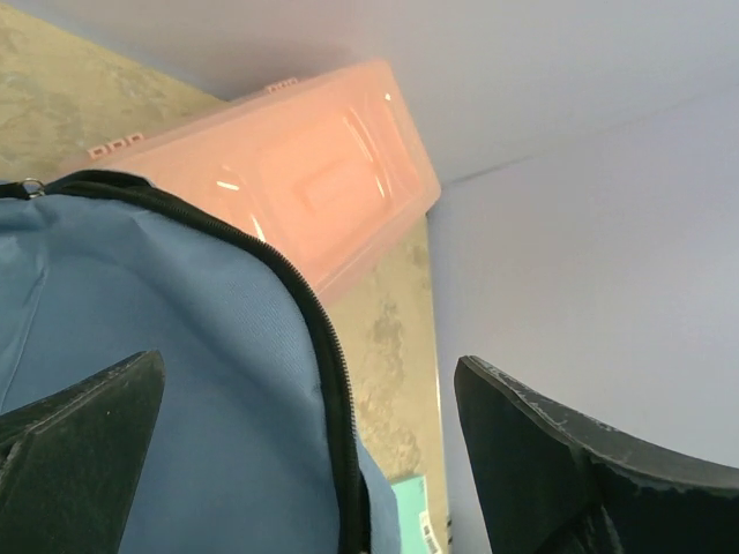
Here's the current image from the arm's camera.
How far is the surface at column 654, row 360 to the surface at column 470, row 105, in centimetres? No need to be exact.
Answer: around 48 centimetres
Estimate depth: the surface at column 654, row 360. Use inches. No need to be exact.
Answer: around 31 inches
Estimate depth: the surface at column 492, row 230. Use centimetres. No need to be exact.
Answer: around 99 centimetres
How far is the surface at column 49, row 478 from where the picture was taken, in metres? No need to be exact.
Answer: around 0.08 metres
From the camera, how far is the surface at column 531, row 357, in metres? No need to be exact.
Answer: around 0.91 metres
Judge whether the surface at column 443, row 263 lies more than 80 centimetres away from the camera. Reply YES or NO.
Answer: YES
